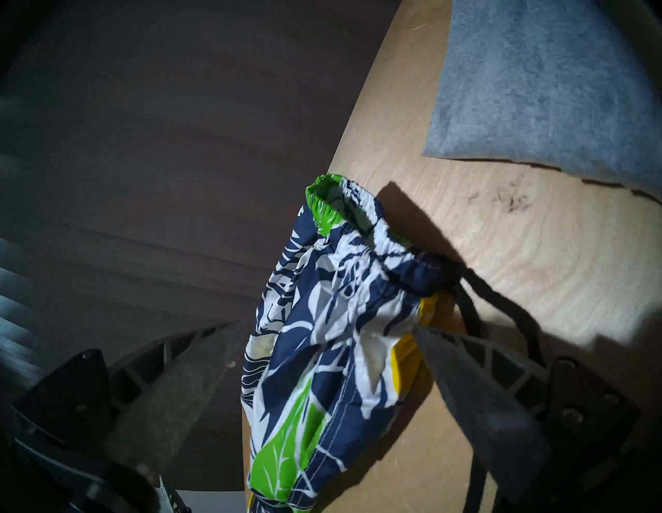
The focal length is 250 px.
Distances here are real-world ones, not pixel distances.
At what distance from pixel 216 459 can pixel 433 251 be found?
8.163 feet

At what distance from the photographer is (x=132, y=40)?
525mm

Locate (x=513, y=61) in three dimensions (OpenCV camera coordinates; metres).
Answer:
(0.077, -0.080, 0.082)

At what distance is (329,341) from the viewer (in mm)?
163

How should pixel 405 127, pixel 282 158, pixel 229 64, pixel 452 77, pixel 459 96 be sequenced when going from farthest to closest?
1. pixel 282 158
2. pixel 229 64
3. pixel 405 127
4. pixel 452 77
5. pixel 459 96

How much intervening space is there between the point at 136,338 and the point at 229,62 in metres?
1.274

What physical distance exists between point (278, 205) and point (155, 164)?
43.2 centimetres

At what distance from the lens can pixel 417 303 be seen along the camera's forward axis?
5.00 inches

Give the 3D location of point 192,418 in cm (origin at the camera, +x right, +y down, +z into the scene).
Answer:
(-4.3, 5.2, 7.2)

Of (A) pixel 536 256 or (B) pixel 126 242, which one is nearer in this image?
(A) pixel 536 256

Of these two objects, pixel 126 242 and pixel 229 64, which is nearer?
pixel 229 64

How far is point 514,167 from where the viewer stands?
11.7 cm

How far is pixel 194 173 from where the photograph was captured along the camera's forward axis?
2.626 feet

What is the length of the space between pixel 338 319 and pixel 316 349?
3.2 cm

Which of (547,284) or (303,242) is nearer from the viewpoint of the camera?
(547,284)

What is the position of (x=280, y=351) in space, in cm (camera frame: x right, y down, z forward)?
(-3.4, 7.1, 18.0)

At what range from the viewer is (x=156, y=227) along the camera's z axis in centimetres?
87.3

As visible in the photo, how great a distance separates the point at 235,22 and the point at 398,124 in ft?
2.282

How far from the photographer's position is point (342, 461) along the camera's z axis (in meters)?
0.144

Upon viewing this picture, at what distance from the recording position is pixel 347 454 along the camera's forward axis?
142 mm

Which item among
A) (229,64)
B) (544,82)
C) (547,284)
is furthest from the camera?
(229,64)

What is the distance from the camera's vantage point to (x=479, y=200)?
0.443 feet

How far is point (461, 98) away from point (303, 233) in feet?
0.517
